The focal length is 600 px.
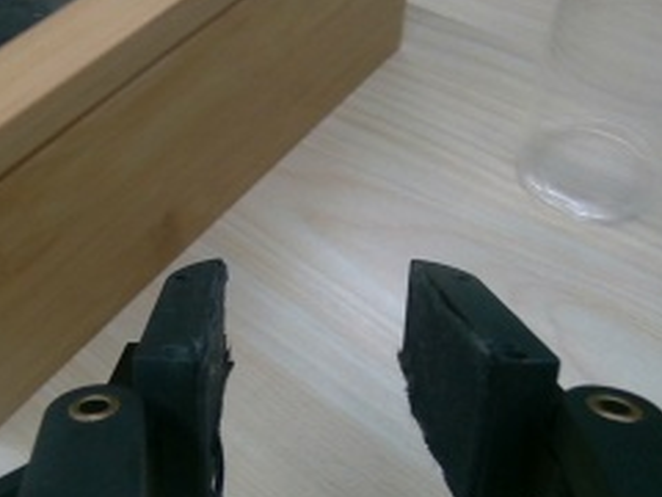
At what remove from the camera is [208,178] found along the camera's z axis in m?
0.202

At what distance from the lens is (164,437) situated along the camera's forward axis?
71 millimetres

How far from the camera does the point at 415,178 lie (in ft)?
0.763

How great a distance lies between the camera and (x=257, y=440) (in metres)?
0.172

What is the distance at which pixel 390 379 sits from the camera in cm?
18.4

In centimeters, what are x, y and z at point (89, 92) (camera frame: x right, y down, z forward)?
(-5.9, -3.8, 14.2)

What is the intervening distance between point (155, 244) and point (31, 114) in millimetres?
71

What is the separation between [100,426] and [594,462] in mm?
51

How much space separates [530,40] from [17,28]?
0.215 metres

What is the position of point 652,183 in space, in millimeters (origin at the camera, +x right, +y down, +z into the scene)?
(101, -20, 202)

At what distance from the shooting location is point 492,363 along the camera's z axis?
0.073 meters

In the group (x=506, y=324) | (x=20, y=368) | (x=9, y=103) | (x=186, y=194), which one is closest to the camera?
(x=506, y=324)

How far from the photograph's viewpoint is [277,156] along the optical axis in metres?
0.234

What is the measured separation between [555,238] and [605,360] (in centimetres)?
4.6

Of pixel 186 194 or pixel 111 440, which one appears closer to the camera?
pixel 111 440

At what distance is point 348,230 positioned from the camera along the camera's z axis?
218 mm

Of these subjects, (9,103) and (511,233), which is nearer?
(9,103)

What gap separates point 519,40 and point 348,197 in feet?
0.395

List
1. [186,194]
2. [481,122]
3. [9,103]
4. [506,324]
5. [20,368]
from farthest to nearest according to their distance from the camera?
[481,122] > [186,194] > [20,368] > [9,103] > [506,324]

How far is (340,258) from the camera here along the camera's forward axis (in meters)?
0.211

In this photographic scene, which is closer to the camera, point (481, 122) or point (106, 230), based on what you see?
point (106, 230)

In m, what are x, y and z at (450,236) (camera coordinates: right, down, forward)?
(0.041, -0.004, 0.216)

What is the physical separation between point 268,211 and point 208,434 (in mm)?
154
